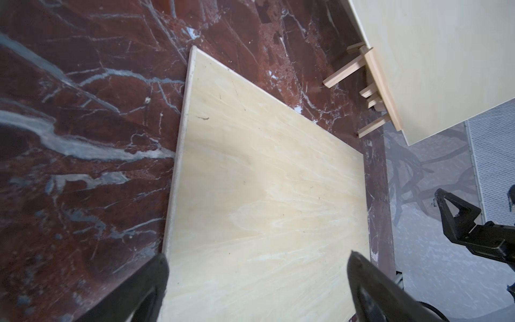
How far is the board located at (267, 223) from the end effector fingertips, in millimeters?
Approx. 106 millimeters
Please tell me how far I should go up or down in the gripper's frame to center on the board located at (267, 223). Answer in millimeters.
Down 60 millimeters
